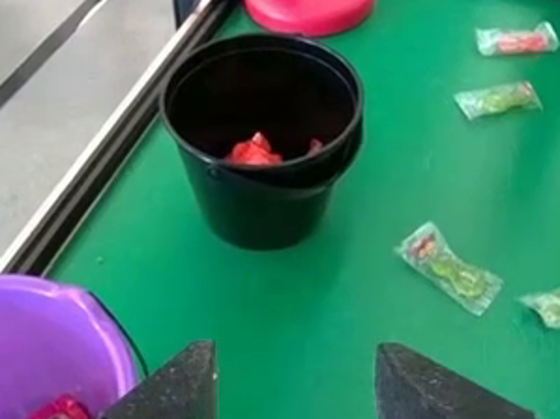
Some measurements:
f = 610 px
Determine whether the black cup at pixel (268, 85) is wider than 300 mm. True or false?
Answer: false
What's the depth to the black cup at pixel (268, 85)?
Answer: roughly 50.4 cm
